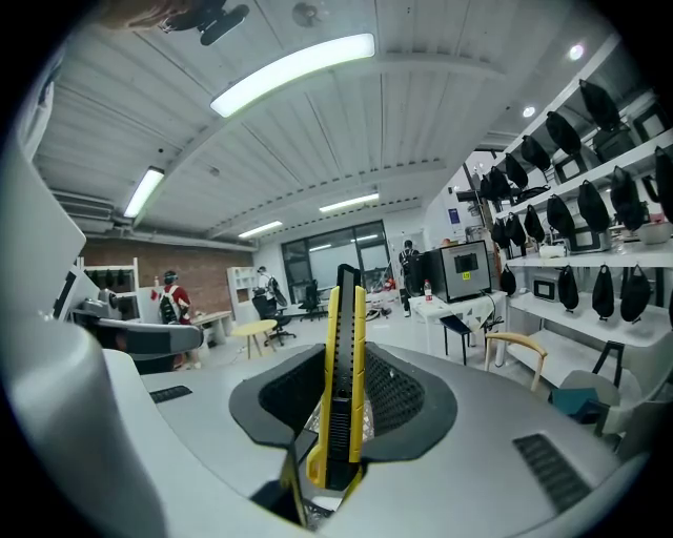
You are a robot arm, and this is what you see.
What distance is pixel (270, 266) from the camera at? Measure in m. 4.886 meters
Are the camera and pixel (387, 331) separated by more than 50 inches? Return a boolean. true
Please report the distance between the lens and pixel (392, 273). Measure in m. 4.328 meters
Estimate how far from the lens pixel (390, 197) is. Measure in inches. 144.0 inches
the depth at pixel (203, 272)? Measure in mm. 3223 millimeters
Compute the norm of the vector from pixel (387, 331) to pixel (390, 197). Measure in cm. 308.1 centimeters
